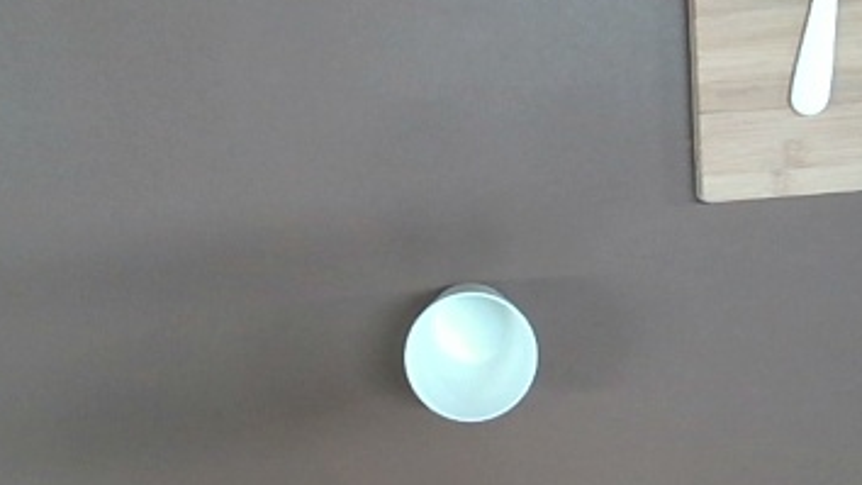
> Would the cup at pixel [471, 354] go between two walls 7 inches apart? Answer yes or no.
Yes
